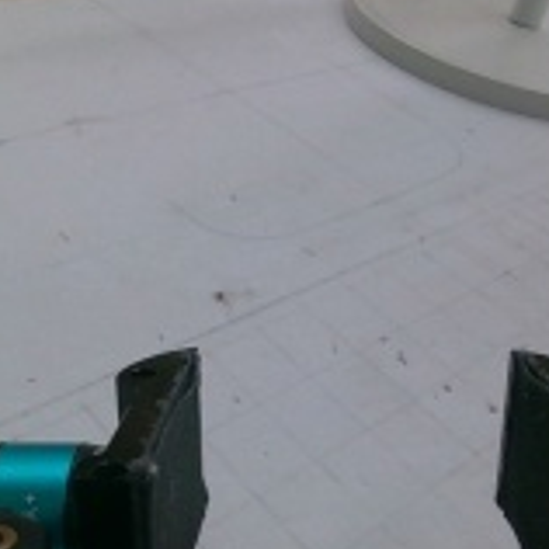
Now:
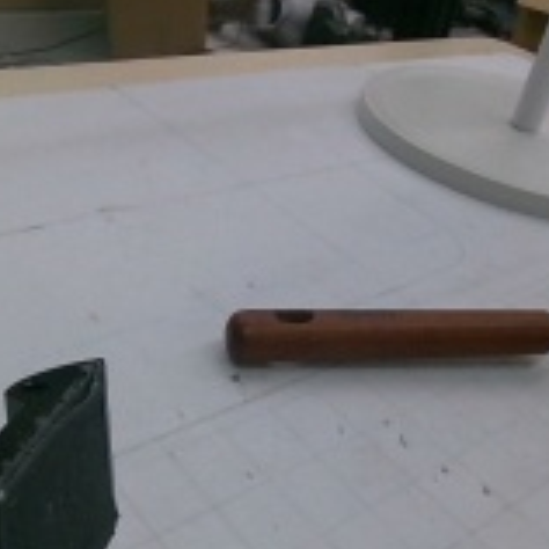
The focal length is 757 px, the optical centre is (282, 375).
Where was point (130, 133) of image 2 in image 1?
[98, 40]
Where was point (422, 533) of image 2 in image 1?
[424, 455]
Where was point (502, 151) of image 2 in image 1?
[501, 48]
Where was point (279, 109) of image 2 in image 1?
[260, 10]
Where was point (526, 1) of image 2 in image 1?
out of view
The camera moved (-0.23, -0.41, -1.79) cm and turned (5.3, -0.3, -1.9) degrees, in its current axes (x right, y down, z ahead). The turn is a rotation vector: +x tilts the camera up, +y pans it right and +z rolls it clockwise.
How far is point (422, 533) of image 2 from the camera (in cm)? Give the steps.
Match in image 1: (424, 455)
Lens distortion: small
Corrected for the turn = (424, 455) rotated by (-5.3, 0.3, 1.9) degrees = (426, 532)
Shift in x = 426 - 422 = 4 px, too small to triangulate
Depth: about 21.9 cm
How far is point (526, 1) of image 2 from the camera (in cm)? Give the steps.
Match in image 1: out of view, so can't triangulate
Depth: about 273.6 cm
